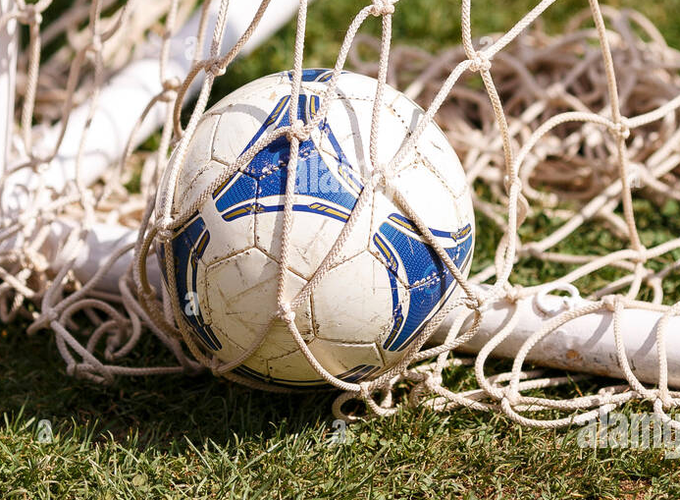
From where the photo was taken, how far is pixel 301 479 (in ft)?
7.51

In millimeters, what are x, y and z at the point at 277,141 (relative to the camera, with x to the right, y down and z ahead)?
(-107, -185, 2182)

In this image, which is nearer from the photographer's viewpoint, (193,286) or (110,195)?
(193,286)

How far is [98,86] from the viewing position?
9.03 ft

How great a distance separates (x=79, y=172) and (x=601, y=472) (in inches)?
50.3

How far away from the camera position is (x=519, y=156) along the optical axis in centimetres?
244

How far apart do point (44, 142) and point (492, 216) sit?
3.43ft

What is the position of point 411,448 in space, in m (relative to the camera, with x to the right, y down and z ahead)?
(0.13, 0.37, 2.37)

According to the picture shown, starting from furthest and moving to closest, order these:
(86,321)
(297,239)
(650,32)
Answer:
(650,32) > (86,321) > (297,239)

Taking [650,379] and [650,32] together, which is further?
[650,32]

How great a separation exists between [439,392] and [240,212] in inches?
21.2

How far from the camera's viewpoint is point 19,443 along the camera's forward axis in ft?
7.81

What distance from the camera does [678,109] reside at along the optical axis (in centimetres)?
318

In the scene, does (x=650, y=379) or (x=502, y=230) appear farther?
(x=502, y=230)

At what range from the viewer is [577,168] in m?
3.10

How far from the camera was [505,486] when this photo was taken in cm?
230

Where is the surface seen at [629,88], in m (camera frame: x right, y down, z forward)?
(0.71, -0.40, 3.15)

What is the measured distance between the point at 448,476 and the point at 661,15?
196 centimetres

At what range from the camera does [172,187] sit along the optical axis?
228 cm

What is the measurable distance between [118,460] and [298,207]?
23.8 inches

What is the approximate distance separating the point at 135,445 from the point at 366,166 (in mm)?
689

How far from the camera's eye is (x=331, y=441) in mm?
2367

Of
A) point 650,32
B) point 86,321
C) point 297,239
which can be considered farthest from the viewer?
point 650,32
